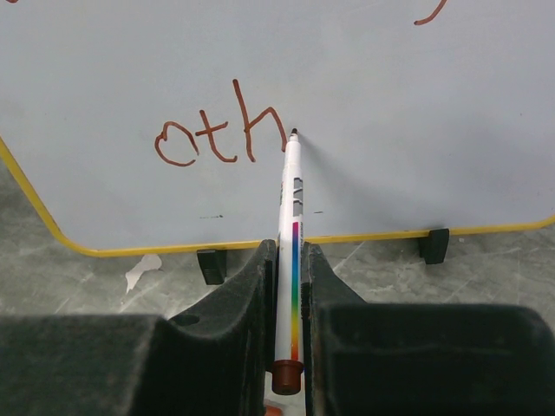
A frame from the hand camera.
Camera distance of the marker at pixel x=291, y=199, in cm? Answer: 16.0 centimeters
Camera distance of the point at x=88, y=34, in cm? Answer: 17.7 centimeters
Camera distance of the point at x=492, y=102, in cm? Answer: 19.1 centimeters
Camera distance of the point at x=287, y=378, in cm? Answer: 10.3 centimeters
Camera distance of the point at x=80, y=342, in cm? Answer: 3.4 centimeters
